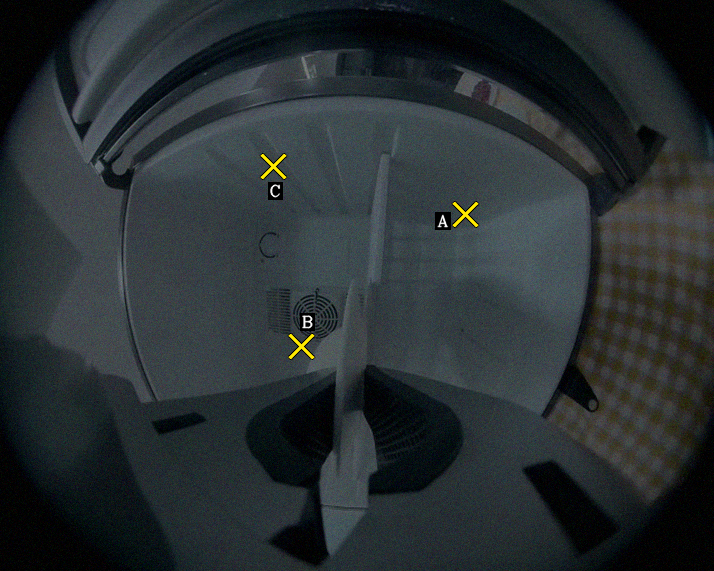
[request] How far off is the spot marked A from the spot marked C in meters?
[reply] Somewhere around 0.224 m.
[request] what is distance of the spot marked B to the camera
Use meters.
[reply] Close to 0.301 m.
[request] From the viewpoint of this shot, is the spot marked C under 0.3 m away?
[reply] yes
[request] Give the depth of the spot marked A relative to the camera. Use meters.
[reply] 0.189 m or so.
